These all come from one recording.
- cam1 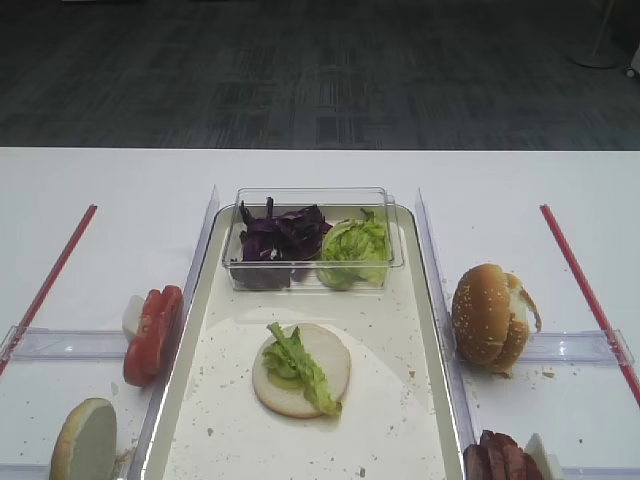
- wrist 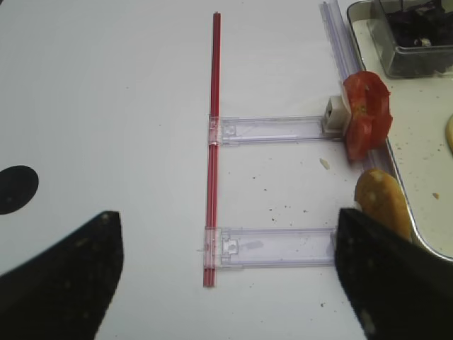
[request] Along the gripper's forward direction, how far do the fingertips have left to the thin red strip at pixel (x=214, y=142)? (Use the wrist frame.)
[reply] 278 millimeters
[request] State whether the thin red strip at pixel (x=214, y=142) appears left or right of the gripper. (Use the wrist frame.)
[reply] Left
